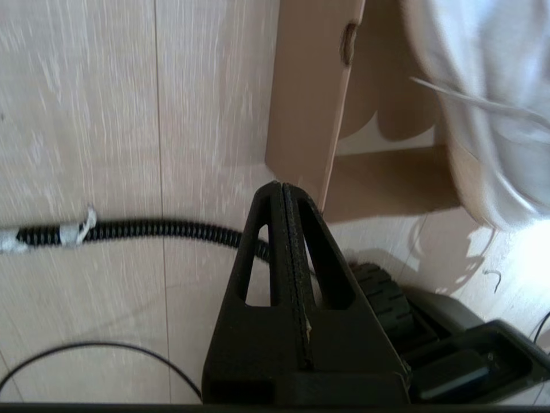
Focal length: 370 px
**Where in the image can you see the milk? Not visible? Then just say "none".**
none

**Find the box and give the pixel. Not visible? Then just say "none".**
x=309, y=97

